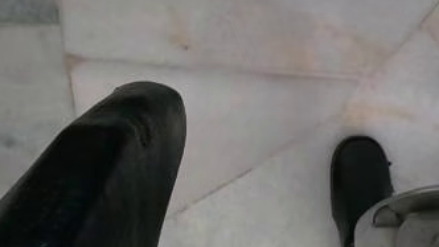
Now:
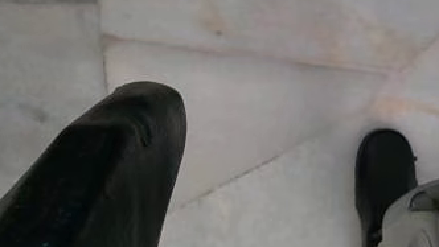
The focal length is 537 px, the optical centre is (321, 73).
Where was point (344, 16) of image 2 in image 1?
[311, 24]
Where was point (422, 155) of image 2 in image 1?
[396, 159]
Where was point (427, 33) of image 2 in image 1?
[396, 37]
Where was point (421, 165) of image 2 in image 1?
[395, 170]
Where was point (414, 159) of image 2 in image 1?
[389, 164]
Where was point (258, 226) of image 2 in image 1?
[236, 240]
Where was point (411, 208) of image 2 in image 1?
[375, 223]
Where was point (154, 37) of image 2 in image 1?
[119, 55]
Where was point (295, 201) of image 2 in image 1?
[272, 213]
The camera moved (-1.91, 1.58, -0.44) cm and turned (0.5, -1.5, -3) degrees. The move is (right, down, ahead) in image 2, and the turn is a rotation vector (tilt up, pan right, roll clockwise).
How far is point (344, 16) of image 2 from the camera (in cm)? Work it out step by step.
In image 1: (311, 24)
Lens distortion: small
Corrected for the turn = (311, 24) rotated by (-0.5, 1.5, 3) degrees = (328, 29)
Shift in x = 328 - 344 = -16 px
Pixels from centre = 328 - 321 = 7 px
Depth = (focal length × move right - pixels from centre × move ahead) / shift = (537 × (-1.91) - 7 × (-0.44)) / (-16) = (-1025.67 - (-3.08)) / (-16) = -1022.59 / (-16) = 63.9 cm
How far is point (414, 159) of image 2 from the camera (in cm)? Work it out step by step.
In image 1: (389, 164)
Lens distortion: small
Corrected for the turn = (389, 164) rotated by (-0.5, 1.5, 3) degrees = (398, 173)
Shift in x = 398 - 414 = -16 px
Pixels from centre = 398 - 321 = 77 px
Depth = (focal length × move right - pixels from centre × move ahead) / shift = (537 × (-1.91) - 77 × (-0.44)) / (-16) = (-1025.67 - (-33.88)) / (-16) = -991.79 / (-16) = 62.0 cm
